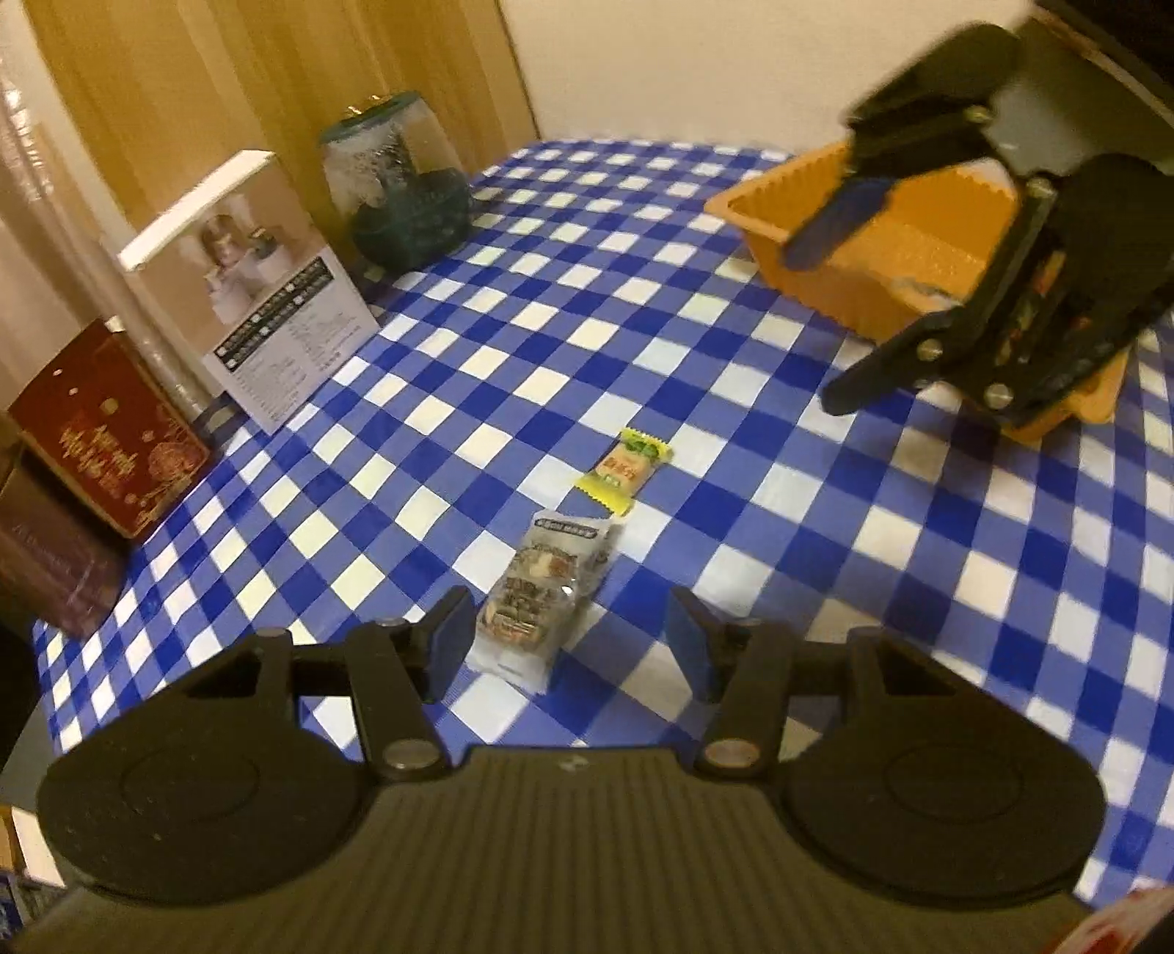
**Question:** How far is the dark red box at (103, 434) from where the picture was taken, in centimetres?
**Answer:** 30 centimetres.

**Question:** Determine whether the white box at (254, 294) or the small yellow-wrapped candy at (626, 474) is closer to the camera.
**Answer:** The small yellow-wrapped candy.

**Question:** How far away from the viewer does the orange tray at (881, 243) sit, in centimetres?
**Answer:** 36 centimetres.

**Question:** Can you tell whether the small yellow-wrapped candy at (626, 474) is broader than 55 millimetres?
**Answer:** No.

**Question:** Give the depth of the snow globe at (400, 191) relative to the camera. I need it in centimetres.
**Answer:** 42 centimetres.

